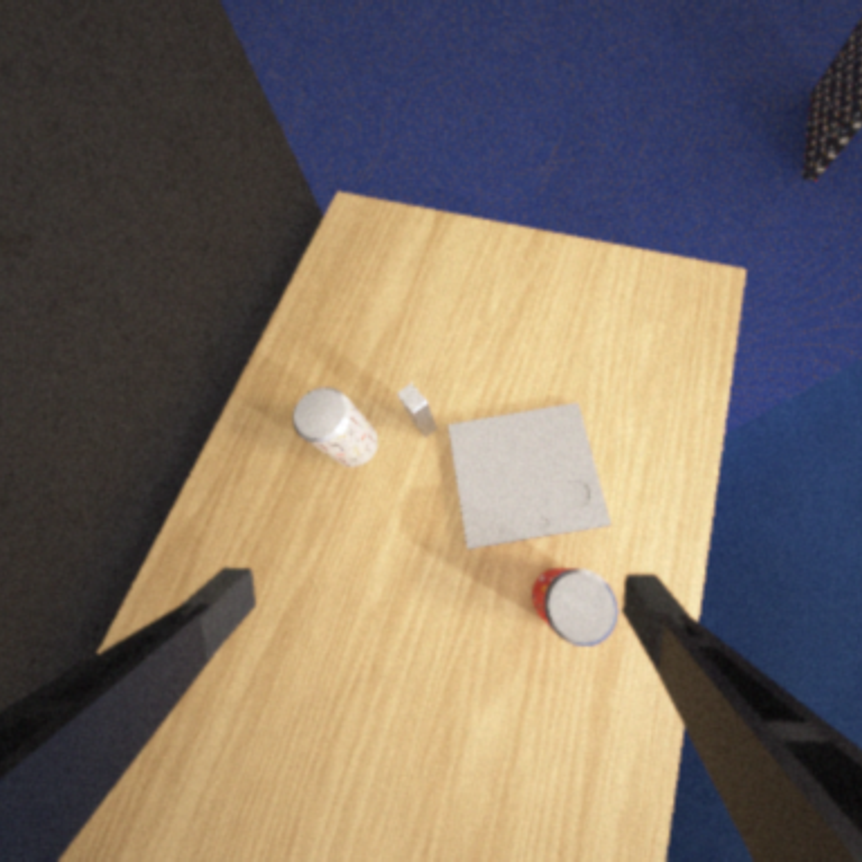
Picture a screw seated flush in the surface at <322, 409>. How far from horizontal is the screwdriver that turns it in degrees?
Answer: 90
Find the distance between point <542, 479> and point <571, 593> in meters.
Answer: 0.163
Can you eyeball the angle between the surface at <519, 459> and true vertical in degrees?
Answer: 90
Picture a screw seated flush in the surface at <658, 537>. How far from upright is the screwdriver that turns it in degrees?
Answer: 0
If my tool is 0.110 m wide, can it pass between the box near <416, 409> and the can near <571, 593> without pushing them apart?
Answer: Yes
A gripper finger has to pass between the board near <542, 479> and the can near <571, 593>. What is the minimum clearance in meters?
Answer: 0.037
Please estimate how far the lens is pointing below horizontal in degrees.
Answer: 70
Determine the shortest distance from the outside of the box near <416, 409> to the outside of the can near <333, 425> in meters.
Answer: 0.052
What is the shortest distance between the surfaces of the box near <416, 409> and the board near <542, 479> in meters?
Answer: 0.016
